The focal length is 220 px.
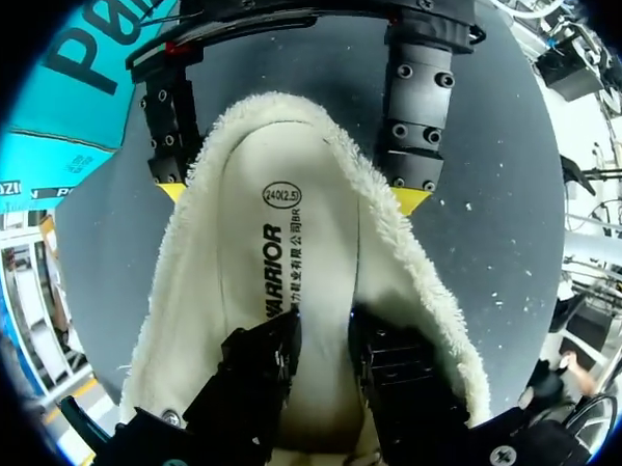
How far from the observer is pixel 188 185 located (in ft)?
0.271

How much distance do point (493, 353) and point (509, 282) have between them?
0.065 metres

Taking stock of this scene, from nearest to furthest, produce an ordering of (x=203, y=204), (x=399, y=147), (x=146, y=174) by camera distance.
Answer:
(x=399, y=147) < (x=203, y=204) < (x=146, y=174)

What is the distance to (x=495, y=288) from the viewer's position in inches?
4.31

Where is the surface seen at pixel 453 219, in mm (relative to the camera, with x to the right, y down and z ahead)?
(82, -8, 109)

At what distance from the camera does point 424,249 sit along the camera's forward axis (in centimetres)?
11.1

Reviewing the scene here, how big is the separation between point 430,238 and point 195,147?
0.412 feet

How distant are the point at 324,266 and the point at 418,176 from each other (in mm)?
56

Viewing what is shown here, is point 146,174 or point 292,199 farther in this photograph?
point 146,174

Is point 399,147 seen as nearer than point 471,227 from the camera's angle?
Yes

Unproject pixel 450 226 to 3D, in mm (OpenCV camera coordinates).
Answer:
(80, -4, 109)

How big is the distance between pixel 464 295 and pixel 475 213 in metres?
0.053

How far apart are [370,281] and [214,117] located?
0.416 ft

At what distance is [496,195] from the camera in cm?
10.5

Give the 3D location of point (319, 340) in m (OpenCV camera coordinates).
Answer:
(0.004, 0.055, 0.102)

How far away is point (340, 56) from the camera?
4.09 inches

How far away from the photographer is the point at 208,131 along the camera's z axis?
113mm

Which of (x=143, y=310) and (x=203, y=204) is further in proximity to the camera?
(x=143, y=310)

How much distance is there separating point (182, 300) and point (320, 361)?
0.243 feet

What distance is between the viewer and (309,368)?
0.101 metres

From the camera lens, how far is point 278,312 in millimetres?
104

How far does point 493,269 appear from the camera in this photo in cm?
10.9

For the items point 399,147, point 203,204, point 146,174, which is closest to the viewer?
point 399,147
